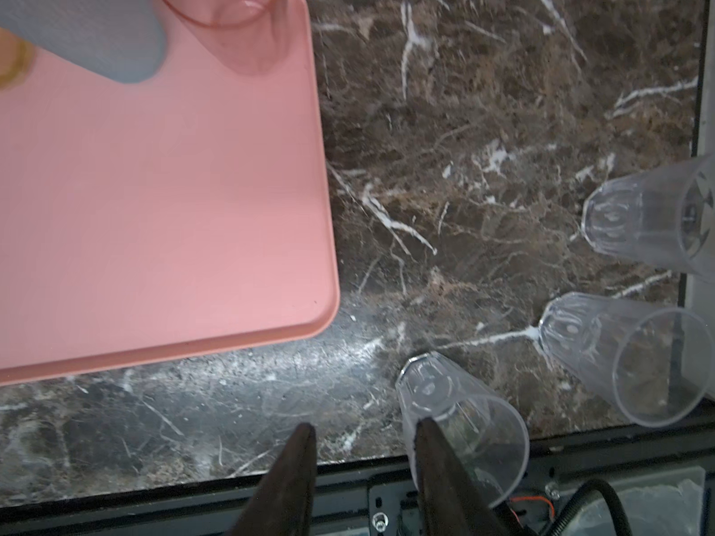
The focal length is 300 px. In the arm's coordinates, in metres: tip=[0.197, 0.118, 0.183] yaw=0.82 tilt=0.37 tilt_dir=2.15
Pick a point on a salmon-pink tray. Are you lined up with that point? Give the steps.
Salmon-pink tray: pixel (136, 239)
Where the gripper would land: (345, 303)
Error right in the image ≈ -0.165 m
Error up in the image ≈ 0.055 m
Image right, in the arm's axes = (cos(yaw), sin(yaw)) = (cos(0.82), sin(0.82)) = (0.682, 0.731)
Image up, in the arm's axes = (-sin(yaw), cos(yaw)) = (-0.731, 0.682)
Move = error right × image right + error up × image up = -0.165 × (0.682, 0.731) + 0.055 × (-0.731, 0.682) = (-0.153, -0.083) m
New position = tip + move = (0.197, 0.118) + (-0.153, -0.083) = (0.044, 0.035) m
Length of the move = √((-0.153)² + (-0.083)²) = 0.174 m
Lined up (within 0.02 m)? 0.174 ≥ 0.02, so no
